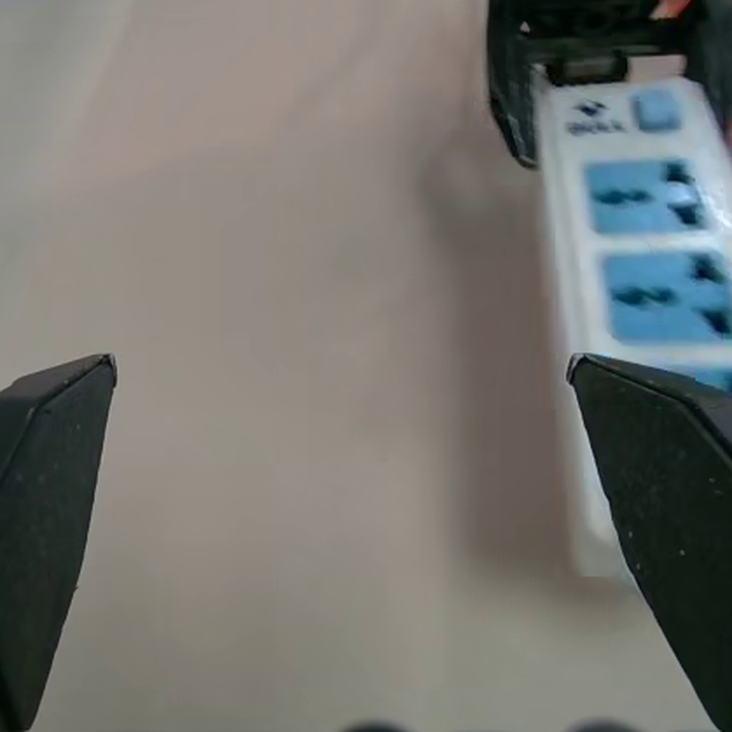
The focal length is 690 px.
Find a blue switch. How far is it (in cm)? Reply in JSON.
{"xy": [654, 105], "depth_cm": 24.9}
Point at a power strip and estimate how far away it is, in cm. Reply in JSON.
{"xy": [662, 280], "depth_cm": 20.8}
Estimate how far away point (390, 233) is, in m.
0.34
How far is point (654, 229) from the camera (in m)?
0.22
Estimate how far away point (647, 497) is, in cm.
8.2
